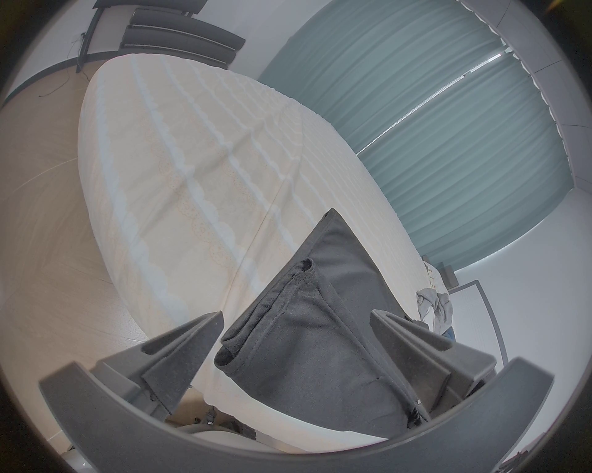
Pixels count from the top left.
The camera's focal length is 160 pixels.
Input: What distance separates the spot at pixel x=190, y=332 from the camera (millimetres)? No need to be exact. Say it as you would aloud.
Output: sixty-three millimetres
Input: What distance separates the spot at pixel x=265, y=296 from the camera (millimetres)? No need to be exact. Say it as you would aloud.
Output: one hundred forty-eight millimetres
Input: What distance separates the spot at pixel x=228, y=126 from the camera (millimetres)? No need to be exact. Say it as you would aloud.
Output: two hundred twenty-eight millimetres
Input: What distance separates the spot at pixel x=246, y=139 from the camera (millimetres)? No need to be exact. Say it as you would aloud.
Output: two hundred forty-three millimetres
Input: What distance separates the spot at pixel x=353, y=349 from the camera (millimetres)? No need to be exact. Say it as you would aloud.
Output: one hundred eighty-two millimetres
